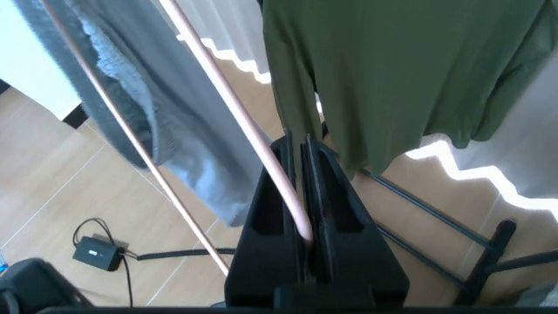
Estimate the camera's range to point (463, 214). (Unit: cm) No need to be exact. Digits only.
95
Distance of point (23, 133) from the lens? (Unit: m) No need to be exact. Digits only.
1.68
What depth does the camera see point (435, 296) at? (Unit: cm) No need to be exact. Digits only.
89
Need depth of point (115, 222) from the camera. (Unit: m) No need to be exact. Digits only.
1.30
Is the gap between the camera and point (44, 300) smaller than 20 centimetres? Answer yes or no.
no
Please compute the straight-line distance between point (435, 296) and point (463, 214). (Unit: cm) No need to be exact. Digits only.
29
